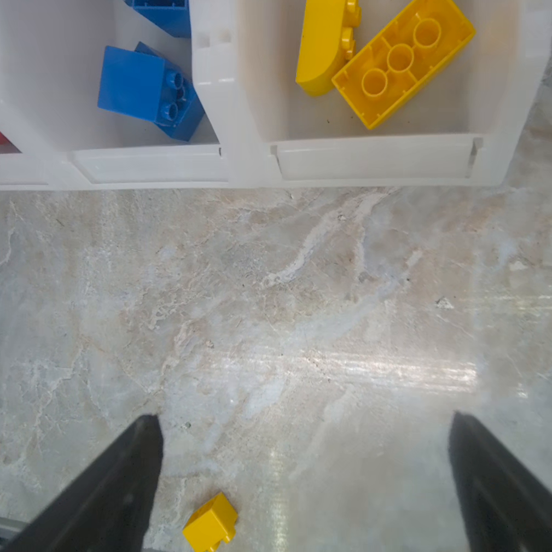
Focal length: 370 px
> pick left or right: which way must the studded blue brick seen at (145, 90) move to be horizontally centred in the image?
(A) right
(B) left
(A)
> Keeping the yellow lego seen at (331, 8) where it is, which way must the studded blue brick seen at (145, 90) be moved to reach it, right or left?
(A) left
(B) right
(B)
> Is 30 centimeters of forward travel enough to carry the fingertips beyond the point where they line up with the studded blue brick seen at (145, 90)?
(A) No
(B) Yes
(B)
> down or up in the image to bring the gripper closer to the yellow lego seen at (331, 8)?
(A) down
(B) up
(B)
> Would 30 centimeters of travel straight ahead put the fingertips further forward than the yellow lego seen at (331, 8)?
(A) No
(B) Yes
(B)
